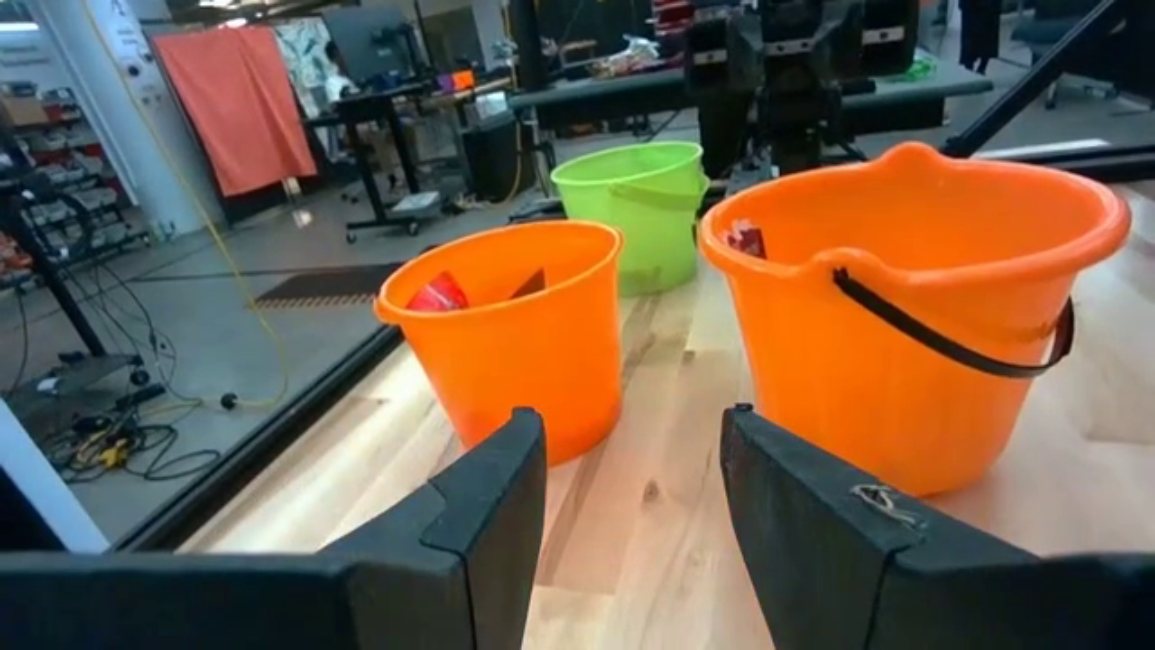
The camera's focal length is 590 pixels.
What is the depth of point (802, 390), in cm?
26.2
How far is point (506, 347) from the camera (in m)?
0.307
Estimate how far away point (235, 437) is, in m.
2.157
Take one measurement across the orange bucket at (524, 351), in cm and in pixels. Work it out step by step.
Actual span ≈ 12.4 cm
Edge pixels: (408, 340), (619, 342)
Span in the image = √((619 − 408)² + (342 − 340)²) = 211 px
